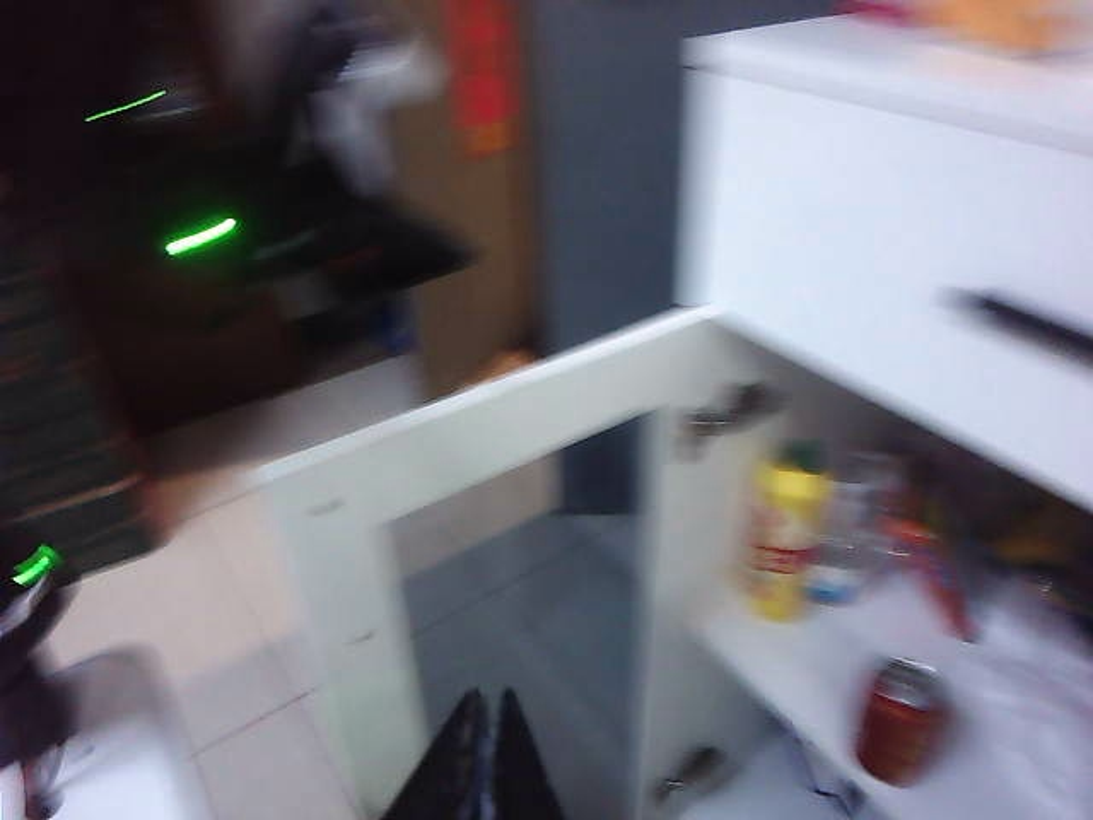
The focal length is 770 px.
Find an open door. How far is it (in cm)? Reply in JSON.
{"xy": [477, 434], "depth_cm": 55.1}
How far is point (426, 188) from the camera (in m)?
1.789
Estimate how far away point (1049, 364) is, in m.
0.434
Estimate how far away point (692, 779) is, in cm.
106.2
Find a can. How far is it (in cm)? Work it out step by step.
Location: (899, 718)
Opposite edges: (863, 707), (942, 739)
Apparent size = sqrt((942 - 863)^2 + (739 - 707)^2) = 85 px
Physical size: about 7.2 cm
Distance = focal length * physical size / apparent size = 770 * 7.2 / 85 = 65.2 cm
